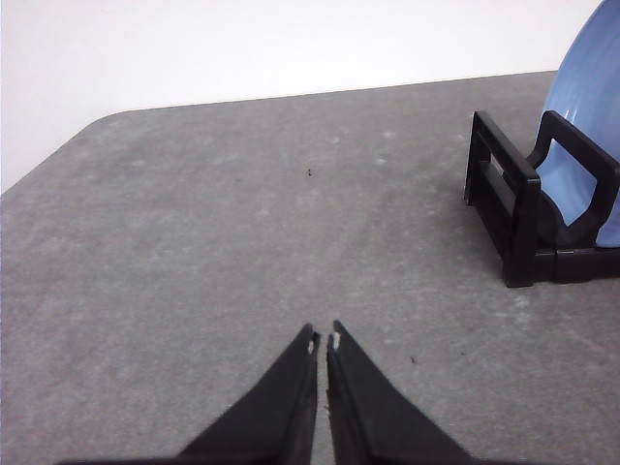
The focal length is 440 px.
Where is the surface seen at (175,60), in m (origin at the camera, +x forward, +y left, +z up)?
(0.678, 0.225, 0.262)

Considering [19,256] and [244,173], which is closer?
[19,256]

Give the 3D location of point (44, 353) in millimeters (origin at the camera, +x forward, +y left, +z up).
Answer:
(288, 182, -79)

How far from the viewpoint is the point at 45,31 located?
2.151ft

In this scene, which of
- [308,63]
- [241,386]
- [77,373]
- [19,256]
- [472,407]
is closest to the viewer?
[472,407]

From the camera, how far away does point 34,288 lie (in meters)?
0.35

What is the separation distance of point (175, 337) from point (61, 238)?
0.650 ft

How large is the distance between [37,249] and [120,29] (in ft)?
1.35

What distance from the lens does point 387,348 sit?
263mm

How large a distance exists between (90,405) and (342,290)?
0.547 ft

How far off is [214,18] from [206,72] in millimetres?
78

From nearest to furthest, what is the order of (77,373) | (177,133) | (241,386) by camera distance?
1. (241,386)
2. (77,373)
3. (177,133)

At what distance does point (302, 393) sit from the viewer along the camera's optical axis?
0.09 metres

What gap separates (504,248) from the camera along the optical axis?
12.10 inches

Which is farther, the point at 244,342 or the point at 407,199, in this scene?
the point at 407,199

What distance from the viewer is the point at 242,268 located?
0.34 m

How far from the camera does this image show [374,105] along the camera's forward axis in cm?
62.8

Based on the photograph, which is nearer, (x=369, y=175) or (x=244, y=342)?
(x=244, y=342)

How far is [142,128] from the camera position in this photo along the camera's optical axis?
64.9 cm

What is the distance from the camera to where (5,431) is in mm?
241

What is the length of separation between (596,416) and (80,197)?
0.49 m

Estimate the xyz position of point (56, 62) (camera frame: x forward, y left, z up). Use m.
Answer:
(0.678, 0.408, 0.260)

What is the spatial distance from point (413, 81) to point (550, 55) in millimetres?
206
